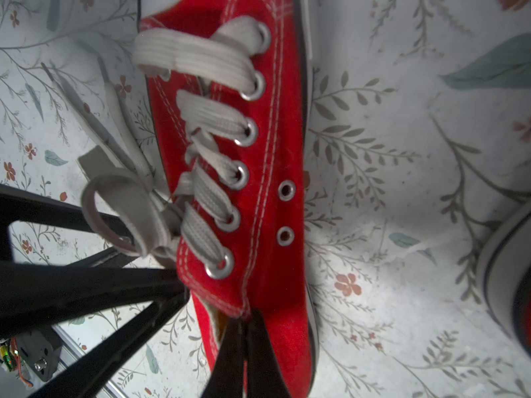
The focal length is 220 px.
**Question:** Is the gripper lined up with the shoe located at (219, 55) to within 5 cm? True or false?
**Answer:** False

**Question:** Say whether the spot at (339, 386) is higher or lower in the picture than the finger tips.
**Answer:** Lower

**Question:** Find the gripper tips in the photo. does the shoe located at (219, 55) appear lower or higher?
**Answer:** Higher

